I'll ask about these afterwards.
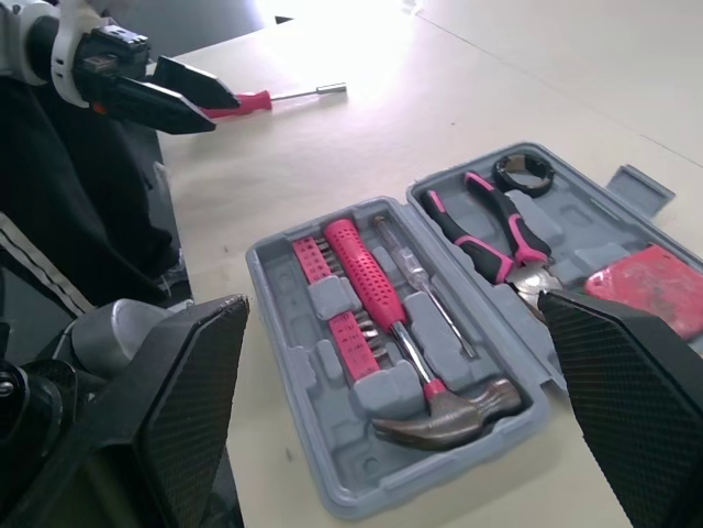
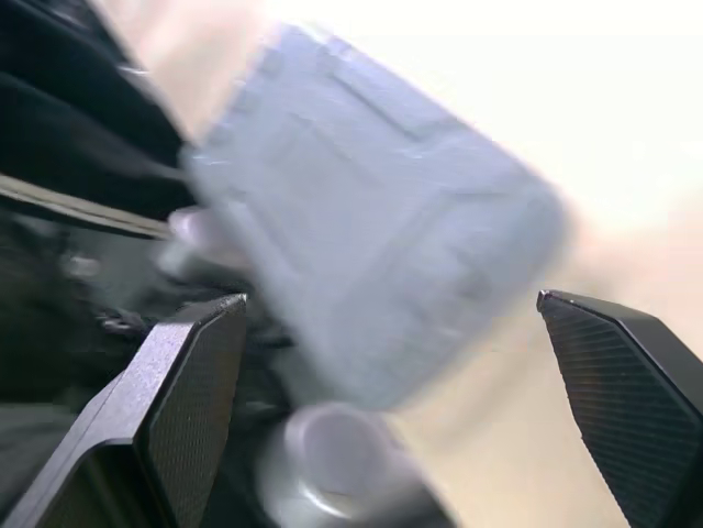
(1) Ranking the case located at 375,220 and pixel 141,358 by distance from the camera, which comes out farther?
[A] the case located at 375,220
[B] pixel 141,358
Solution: [A] the case located at 375,220
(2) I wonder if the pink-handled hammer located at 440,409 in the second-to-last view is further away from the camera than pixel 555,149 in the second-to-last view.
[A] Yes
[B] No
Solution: [B] No
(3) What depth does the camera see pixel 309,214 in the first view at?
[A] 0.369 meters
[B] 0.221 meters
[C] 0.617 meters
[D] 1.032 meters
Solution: [A] 0.369 meters
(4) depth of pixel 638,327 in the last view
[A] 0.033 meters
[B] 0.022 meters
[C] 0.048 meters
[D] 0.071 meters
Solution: [D] 0.071 meters
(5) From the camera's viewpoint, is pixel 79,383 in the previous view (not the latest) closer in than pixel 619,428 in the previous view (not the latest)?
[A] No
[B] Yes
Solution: [A] No
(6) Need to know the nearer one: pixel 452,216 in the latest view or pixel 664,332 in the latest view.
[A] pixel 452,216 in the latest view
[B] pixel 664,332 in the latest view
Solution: [B] pixel 664,332 in the latest view
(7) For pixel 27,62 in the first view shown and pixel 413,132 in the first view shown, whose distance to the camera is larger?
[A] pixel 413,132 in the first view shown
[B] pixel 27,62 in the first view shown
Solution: [A] pixel 413,132 in the first view shown
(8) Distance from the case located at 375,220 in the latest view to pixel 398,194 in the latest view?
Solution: 0.014 meters
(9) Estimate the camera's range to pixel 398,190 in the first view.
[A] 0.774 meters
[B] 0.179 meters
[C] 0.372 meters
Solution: [C] 0.372 meters
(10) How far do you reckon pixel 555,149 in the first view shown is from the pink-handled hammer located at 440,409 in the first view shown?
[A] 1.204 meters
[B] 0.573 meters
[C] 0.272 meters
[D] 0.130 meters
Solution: [C] 0.272 meters
